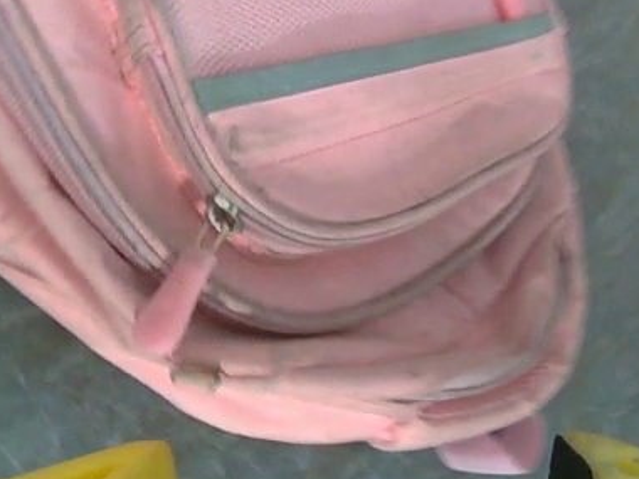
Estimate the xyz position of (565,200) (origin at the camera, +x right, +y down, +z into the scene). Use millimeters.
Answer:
(124, -20, 327)

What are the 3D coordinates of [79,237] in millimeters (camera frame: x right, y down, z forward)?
(-63, -1, 177)

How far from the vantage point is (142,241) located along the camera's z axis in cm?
18.0

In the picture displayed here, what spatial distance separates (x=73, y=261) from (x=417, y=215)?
108 mm

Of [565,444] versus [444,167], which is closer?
[565,444]

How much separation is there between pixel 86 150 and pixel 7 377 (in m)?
0.086

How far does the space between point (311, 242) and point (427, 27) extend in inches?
4.13

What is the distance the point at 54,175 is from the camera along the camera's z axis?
0.177 m

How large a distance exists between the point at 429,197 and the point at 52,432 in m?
0.146

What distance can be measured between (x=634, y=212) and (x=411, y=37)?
0.322 meters

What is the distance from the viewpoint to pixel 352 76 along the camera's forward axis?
0.688ft

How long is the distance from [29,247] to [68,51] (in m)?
0.056

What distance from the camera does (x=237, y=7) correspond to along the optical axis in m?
0.188

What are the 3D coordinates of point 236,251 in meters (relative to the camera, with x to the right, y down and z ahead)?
(-0.024, 0.003, 0.198)

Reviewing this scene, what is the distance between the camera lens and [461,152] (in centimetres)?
24.4

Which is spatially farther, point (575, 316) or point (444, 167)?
point (575, 316)

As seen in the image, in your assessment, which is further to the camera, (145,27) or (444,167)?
(444,167)

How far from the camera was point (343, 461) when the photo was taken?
0.896ft

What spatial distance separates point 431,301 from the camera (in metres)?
0.261

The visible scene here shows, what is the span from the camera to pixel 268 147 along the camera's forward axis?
186mm

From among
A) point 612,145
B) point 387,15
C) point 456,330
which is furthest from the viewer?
point 612,145

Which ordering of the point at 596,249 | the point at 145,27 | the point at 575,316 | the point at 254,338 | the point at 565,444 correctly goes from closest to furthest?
the point at 565,444 → the point at 145,27 → the point at 254,338 → the point at 575,316 → the point at 596,249

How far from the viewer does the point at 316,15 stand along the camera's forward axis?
208 mm
